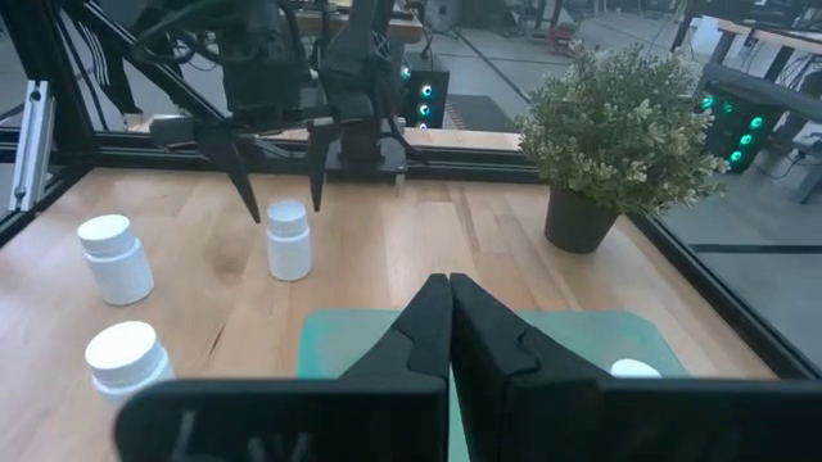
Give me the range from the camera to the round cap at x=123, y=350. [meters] 0.242 m
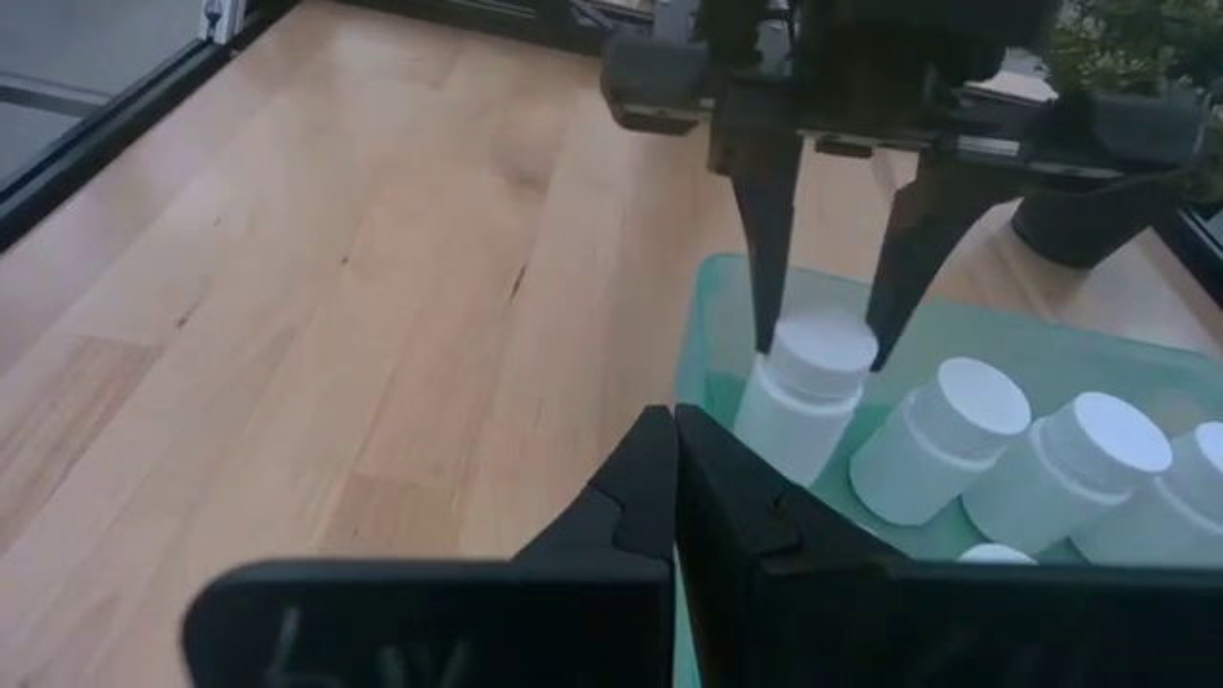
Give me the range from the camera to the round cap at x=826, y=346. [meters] 0.213 m
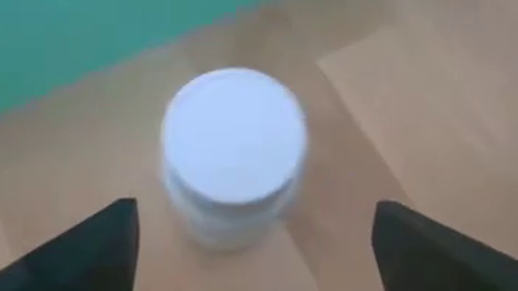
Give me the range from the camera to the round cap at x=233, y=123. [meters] 0.116 m
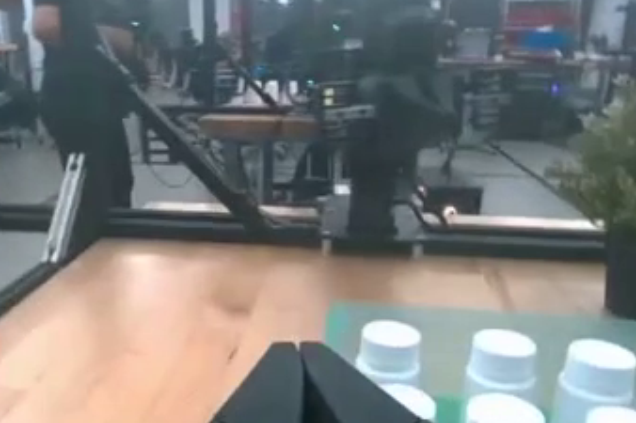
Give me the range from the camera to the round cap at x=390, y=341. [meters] 0.372 m
